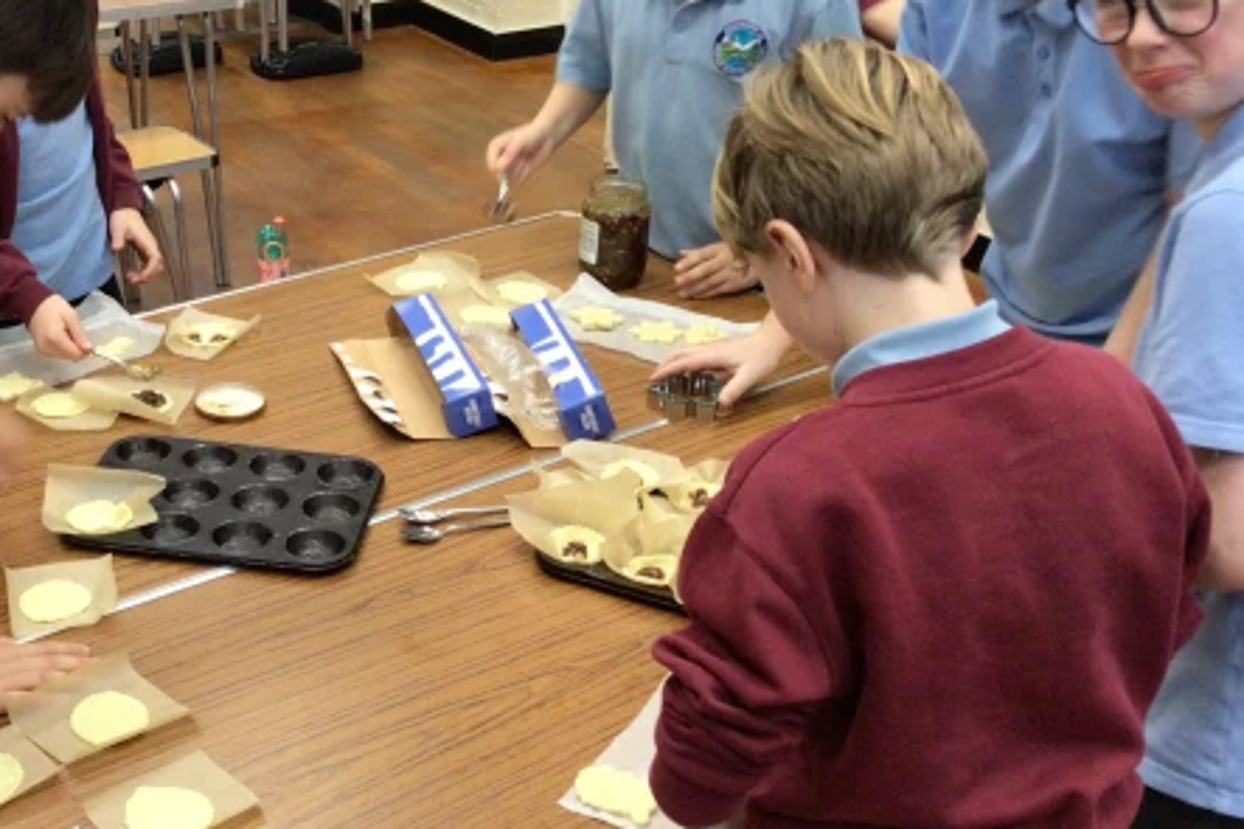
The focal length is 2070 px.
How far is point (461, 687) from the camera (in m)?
1.634
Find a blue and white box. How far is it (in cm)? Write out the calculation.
Location: (447, 366)
Endpoints: (408, 299), (484, 428)
Span in pixels = sqrt((484 - 408)**2 + (428 - 299)**2) = 150 px
Real span ~ 14.6 cm
Depth = focal length * real span / span in pixels = 2070 * 14.6 / 150 = 201.5 cm
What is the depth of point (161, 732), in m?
1.584
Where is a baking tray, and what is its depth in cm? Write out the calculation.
Location: (245, 504)
Endpoints: (60, 535), (374, 510)
Span in pixels = sqrt((374 - 60)**2 + (535 - 510)**2) = 315 px
Real span ~ 28.3 cm
Depth = focal length * real span / span in pixels = 2070 * 28.3 / 315 = 186.0 cm
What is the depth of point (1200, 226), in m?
1.462
